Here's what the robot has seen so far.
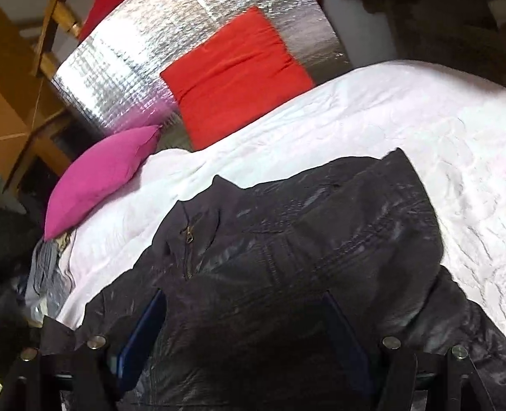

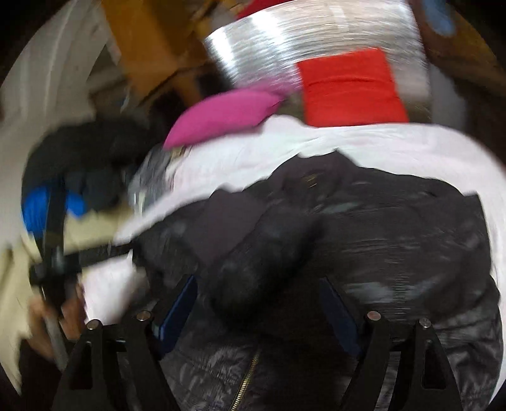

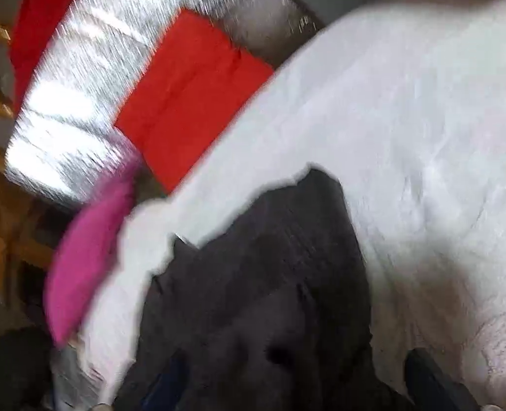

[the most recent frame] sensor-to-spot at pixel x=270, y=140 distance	38.3 cm
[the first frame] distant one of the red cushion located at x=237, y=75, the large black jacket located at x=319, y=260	the red cushion
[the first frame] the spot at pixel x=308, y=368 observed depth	14.6 cm
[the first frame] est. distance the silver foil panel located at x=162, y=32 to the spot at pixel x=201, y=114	36.4 cm
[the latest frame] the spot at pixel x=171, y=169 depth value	70.3 cm
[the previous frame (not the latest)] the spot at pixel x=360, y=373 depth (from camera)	4.2 cm
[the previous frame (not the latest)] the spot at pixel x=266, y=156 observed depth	50.0 cm
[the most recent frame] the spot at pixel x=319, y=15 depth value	70.5 cm
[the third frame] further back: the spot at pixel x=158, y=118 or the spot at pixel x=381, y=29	the spot at pixel x=158, y=118
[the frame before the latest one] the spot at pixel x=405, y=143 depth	33.8 cm
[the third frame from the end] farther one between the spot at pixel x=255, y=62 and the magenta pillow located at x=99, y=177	the spot at pixel x=255, y=62
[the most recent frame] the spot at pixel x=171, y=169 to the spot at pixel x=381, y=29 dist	53.8 cm
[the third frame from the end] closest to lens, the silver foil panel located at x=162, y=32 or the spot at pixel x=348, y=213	the spot at pixel x=348, y=213
